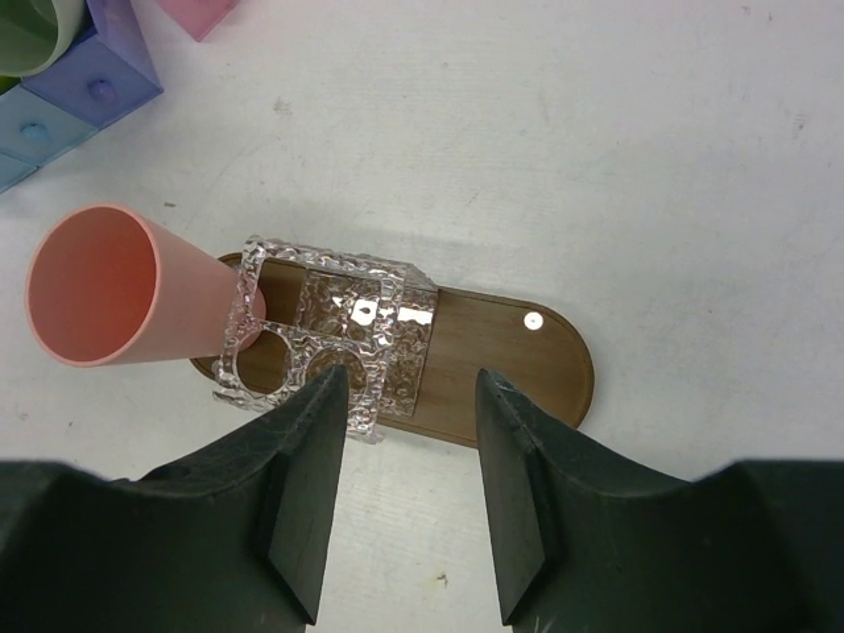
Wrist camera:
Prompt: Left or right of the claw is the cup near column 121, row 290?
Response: Left

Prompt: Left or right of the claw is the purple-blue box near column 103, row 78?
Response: Left

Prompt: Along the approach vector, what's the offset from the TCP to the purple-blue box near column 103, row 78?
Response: Around 340 millimetres

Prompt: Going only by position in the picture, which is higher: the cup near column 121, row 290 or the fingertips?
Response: The cup near column 121, row 290

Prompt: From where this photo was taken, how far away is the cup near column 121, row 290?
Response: Around 330 millimetres

